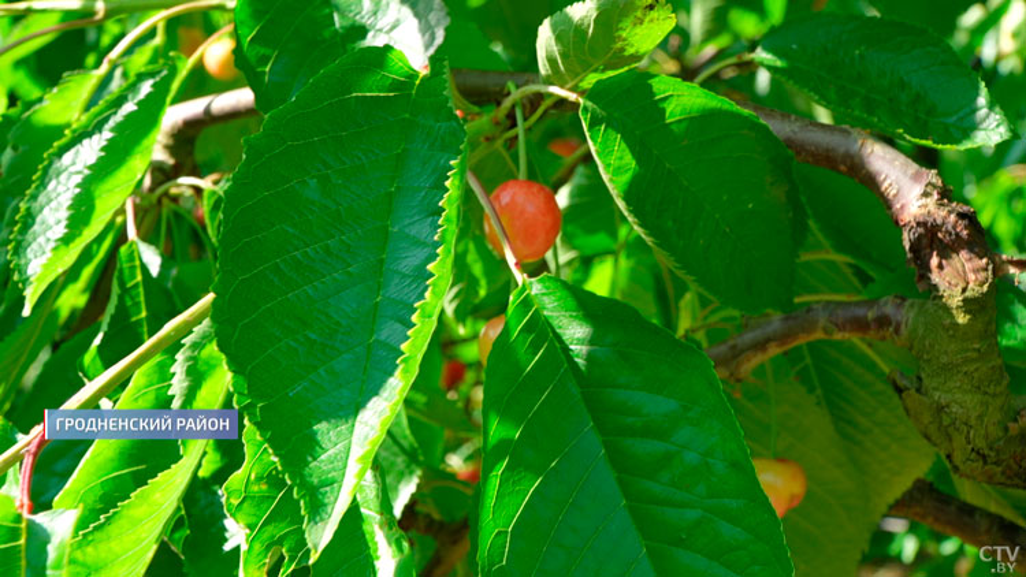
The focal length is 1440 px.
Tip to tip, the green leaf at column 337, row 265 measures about 11.2 cm.
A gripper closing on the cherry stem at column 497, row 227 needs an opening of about 0.2 cm.
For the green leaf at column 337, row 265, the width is 5.1 cm.
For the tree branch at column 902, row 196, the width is 1.6 cm.
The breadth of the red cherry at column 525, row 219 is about 2.1 cm.
